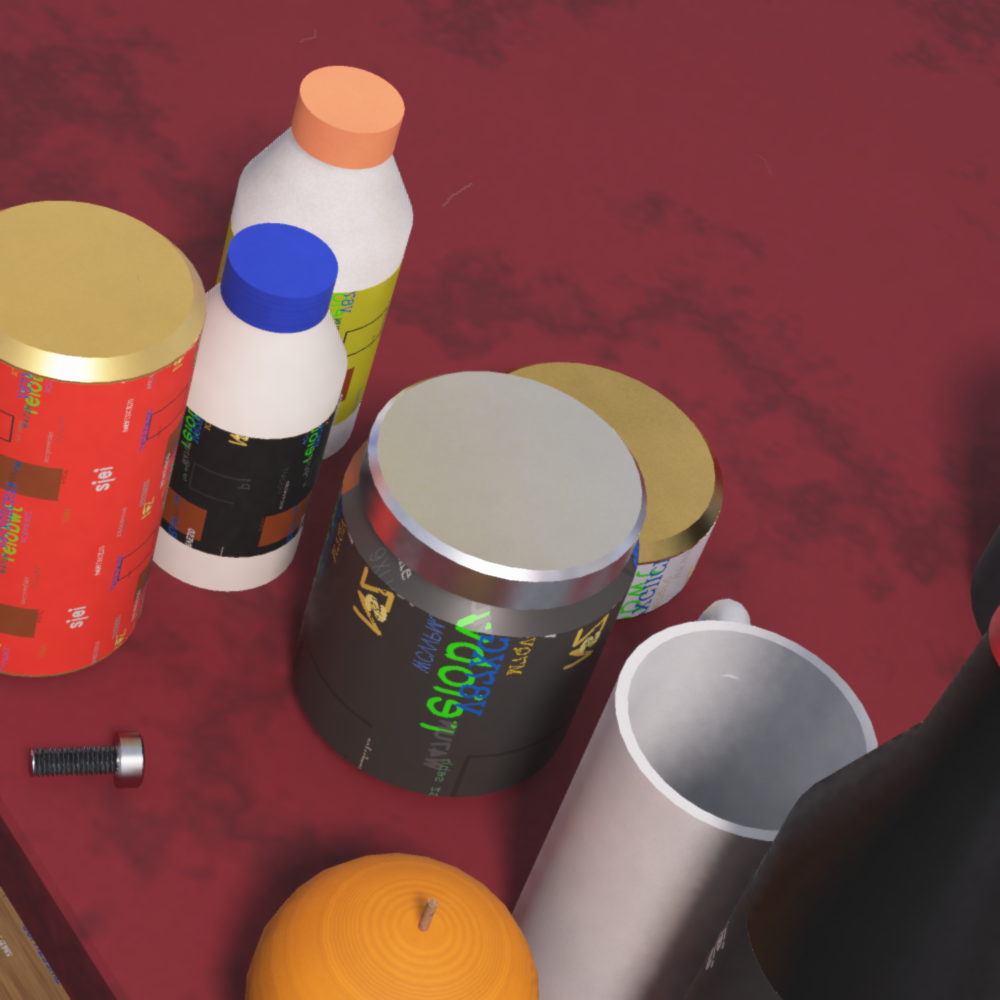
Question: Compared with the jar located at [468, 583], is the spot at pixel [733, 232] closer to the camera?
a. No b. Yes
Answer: a

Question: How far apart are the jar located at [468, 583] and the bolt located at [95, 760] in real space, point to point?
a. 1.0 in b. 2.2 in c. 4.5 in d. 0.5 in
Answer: c

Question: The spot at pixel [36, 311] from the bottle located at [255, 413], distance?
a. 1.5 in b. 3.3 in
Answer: b

